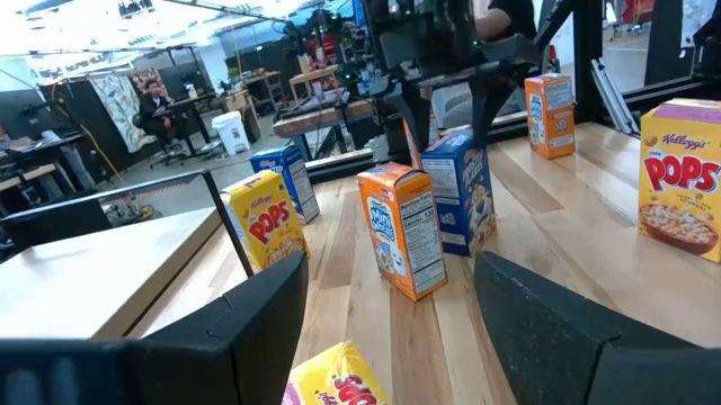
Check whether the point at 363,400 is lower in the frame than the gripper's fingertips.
Yes.

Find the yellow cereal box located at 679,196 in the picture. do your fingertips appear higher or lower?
The fingertips are lower in the picture.

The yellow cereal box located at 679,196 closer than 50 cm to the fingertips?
Yes.

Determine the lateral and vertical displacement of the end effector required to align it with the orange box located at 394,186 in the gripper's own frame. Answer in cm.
To center the orange box located at 394,186 on the tool axis, the gripper moves 1.7 cm to the right and 3.7 cm down.

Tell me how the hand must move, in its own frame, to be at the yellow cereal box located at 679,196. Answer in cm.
The fingertips will meet the yellow cereal box located at 679,196 after a gripper-frame move of 26.5 cm to the right, 4.4 cm down and 20.2 cm forward.

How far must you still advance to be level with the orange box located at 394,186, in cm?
The orange box located at 394,186 lies ahead of the gripper tips, along the gripper axis, by 20.6 cm.

